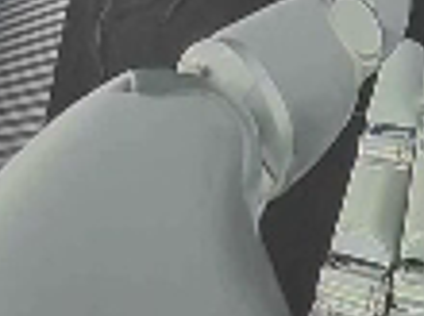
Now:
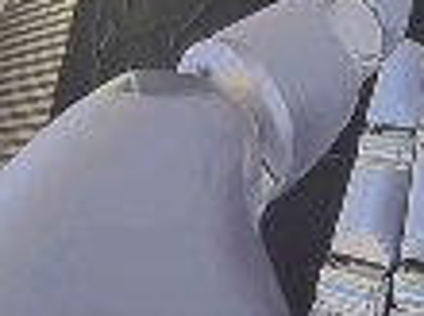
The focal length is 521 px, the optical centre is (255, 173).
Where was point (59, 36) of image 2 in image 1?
[57, 14]
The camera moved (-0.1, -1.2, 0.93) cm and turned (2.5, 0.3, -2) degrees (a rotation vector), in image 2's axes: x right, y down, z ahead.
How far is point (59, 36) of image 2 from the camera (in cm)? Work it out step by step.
In image 1: (57, 14)
Lens distortion: too large to triangulate
Depth ≈ 131.9 cm
